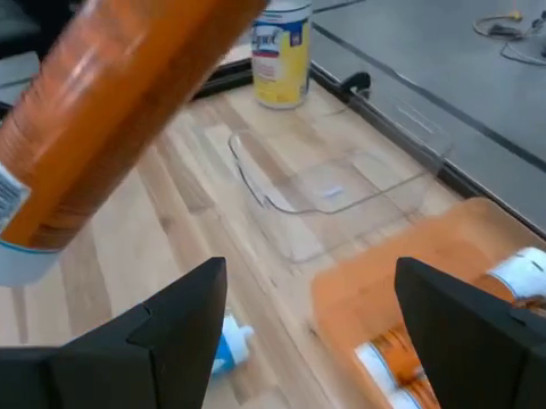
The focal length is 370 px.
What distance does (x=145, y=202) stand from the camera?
550 millimetres

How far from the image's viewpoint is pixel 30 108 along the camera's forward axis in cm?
13.4

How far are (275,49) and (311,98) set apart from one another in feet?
0.473

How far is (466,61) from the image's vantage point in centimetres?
270.1

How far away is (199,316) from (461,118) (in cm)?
249.2

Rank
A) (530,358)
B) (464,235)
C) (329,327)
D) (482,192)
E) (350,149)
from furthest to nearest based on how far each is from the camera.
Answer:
(350,149)
(482,192)
(464,235)
(329,327)
(530,358)

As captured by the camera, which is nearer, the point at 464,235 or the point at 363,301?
the point at 363,301

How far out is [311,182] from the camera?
57.0cm

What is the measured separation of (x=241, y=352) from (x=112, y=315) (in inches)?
6.70

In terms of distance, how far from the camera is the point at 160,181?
1.912 feet

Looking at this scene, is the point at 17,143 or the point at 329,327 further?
the point at 329,327

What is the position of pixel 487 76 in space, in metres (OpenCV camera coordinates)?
(1.492, -0.890, 2.535)

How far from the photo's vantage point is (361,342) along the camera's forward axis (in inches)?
15.43

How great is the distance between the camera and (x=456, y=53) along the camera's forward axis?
109.97 inches

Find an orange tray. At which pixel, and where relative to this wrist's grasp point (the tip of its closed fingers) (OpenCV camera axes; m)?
(439, 244), offset (0.199, 0.032, 0.352)

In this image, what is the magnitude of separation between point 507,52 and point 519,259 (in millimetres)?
3064

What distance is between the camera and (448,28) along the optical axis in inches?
121.84

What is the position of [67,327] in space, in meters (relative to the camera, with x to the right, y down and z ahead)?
(-0.233, 0.140, 0.416)
